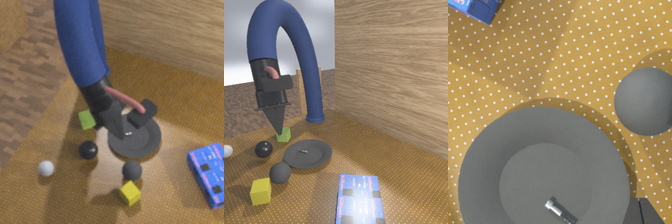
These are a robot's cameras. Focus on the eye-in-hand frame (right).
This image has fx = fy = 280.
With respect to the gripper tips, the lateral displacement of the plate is 7.4 cm left.
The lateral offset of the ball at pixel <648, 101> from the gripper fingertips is 1.6 cm right.
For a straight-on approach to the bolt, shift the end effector 5.8 cm left and 9.2 cm down.
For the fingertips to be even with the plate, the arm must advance 10.0 cm.
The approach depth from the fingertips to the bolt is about 7.8 cm.
